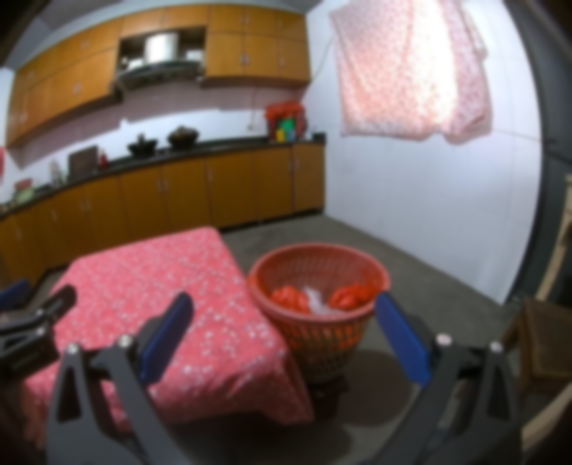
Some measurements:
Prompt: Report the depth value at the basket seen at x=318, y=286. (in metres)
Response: About 0.56 m

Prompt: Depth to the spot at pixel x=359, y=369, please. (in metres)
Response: About 0.63 m

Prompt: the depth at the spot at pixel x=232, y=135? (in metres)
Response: About 2.15 m

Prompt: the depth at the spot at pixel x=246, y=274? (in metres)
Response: About 1.31 m

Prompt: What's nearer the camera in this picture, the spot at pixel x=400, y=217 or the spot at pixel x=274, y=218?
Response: The spot at pixel x=400, y=217

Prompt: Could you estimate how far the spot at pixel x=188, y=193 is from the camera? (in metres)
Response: About 1.66 m

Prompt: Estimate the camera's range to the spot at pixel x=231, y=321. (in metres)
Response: About 0.30 m

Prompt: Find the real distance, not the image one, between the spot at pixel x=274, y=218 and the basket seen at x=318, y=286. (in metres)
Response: About 1.71 m

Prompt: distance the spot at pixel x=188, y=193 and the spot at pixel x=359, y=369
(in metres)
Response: About 1.67 m

